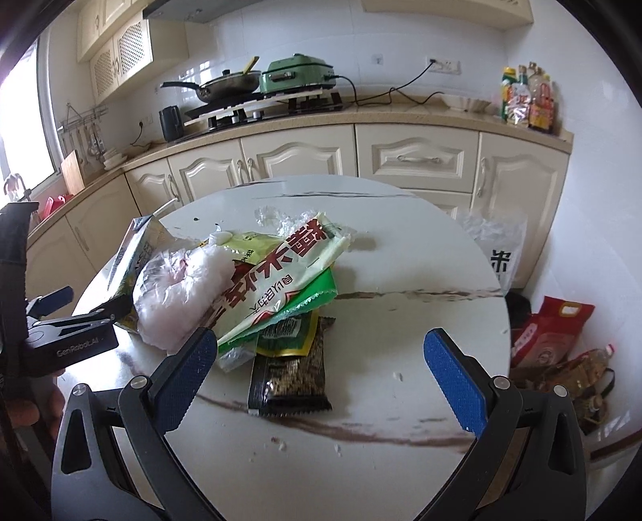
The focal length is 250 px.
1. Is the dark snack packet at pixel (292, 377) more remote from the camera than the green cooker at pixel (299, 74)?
No
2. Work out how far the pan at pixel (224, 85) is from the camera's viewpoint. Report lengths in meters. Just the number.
0.831
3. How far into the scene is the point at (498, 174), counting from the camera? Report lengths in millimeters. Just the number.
647
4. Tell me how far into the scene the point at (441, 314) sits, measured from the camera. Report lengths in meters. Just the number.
0.187
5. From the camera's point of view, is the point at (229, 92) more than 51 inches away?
No
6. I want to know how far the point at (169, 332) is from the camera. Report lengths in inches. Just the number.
6.5
